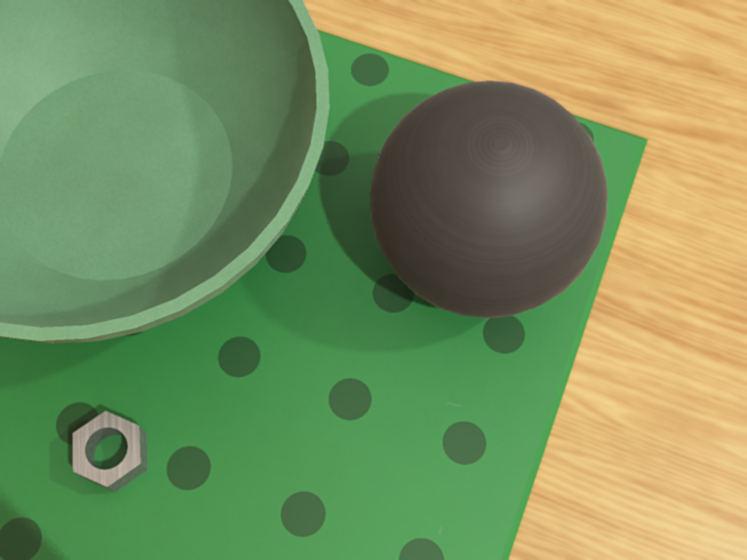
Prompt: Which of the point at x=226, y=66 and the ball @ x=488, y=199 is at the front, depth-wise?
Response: The ball @ x=488, y=199.

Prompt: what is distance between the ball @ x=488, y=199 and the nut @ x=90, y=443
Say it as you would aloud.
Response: Eleven centimetres.

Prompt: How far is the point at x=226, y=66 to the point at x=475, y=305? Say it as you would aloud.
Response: Ten centimetres.

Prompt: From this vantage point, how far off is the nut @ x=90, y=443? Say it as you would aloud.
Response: Twenty-five centimetres.

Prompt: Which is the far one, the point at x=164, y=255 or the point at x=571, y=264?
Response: The point at x=164, y=255.

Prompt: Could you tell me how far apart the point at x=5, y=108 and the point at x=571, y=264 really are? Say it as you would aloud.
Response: Sixteen centimetres.

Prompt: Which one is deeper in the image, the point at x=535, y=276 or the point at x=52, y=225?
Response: The point at x=52, y=225.

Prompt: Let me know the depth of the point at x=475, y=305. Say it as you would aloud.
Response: Twenty-three centimetres.

